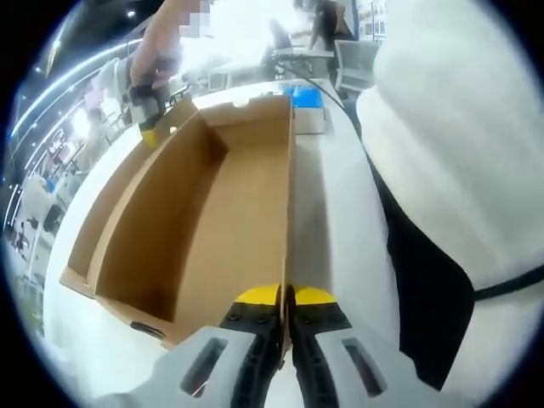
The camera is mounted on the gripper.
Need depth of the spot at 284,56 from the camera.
It's roughly 583 millimetres from the lens.

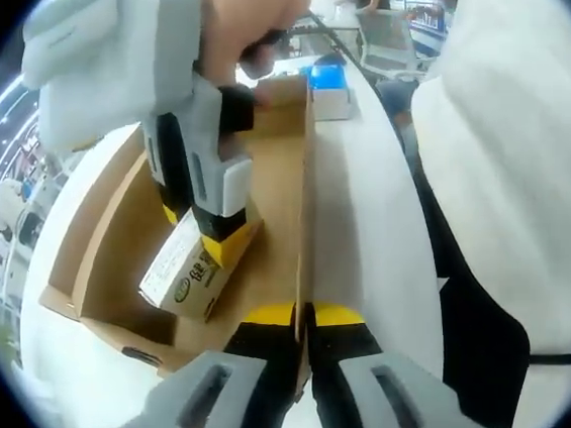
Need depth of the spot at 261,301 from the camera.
It's roughly 166 millimetres from the lens.

